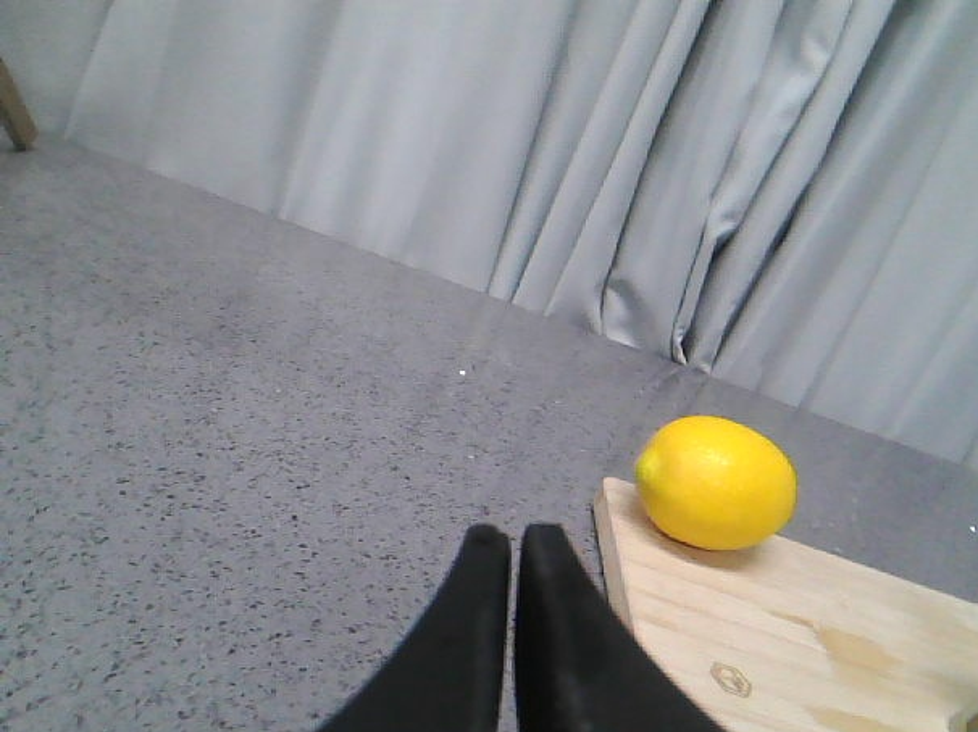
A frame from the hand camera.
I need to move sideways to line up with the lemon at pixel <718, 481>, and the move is 94 mm right.
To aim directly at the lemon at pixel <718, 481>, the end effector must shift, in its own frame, down.
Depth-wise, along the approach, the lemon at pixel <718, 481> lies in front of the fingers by 217 mm.
